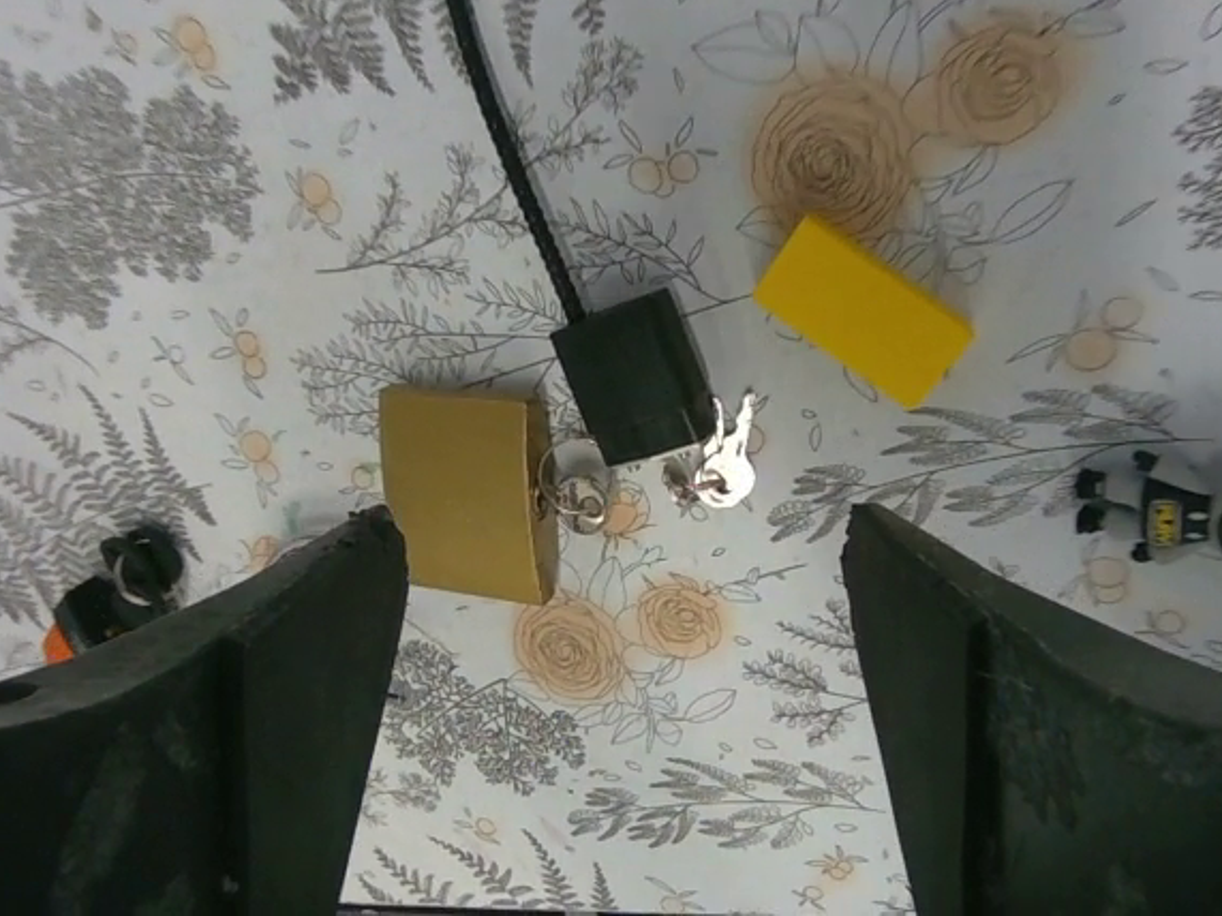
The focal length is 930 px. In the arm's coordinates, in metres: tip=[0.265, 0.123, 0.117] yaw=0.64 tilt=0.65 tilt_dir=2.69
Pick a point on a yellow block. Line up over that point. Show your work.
Yellow block: at (869, 317)
Where the gripper would land: (768, 360)
Error right in the image ~ 0.027 m
Error up in the image ~ 0.016 m
Image right, in the arm's axes = (cos(yaw), sin(yaw)) = (cos(0.64), sin(0.64)) = (0.802, 0.597)
Image up, in the arm's axes = (-sin(yaw), cos(yaw)) = (-0.597, 0.802)
Move = error right * image right + error up * image up = 0.027 * (0.802, 0.597) + 0.016 * (-0.597, 0.802) = (0.012, 0.029) m
Goal = tip + move = (0.265, 0.123) + (0.012, 0.029) = (0.277, 0.152) m
Length of the move = sqrt(0.012**2 + 0.029**2) = 0.031 m
Lined up to begin with (within 0.02 m)? 0.031 >= 0.02, so no
